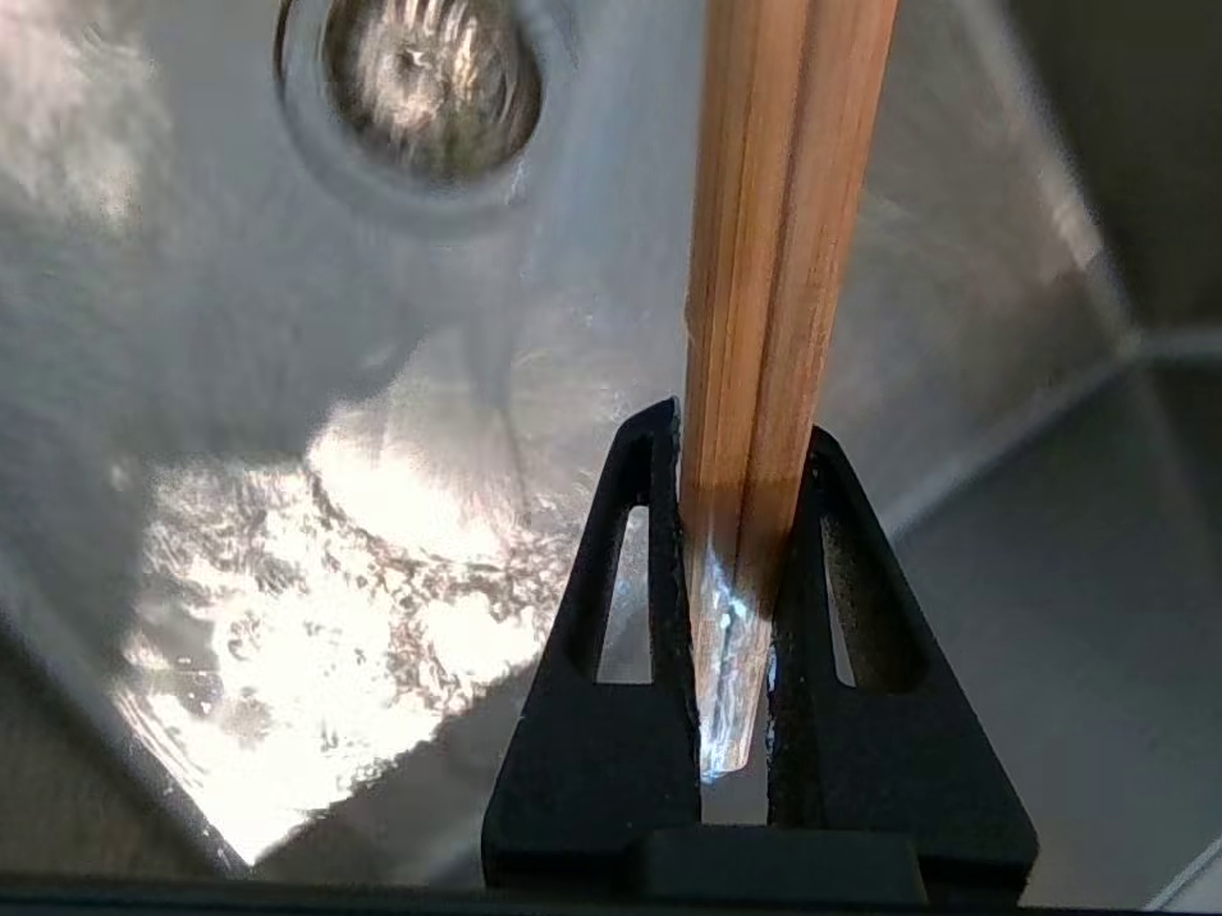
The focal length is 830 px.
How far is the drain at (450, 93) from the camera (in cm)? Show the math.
Actual size ≈ 7.8 cm
Edge pixels: (328, 93), (540, 93)
Size in pixels = 540 − 328 = 212 px
Distance from the camera = focal length × actual size ÷ size in pixels = 830 × 7.8 ÷ 212 = 30.5 cm
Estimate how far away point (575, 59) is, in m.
0.32
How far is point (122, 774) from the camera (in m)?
0.28
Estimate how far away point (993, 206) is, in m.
0.39
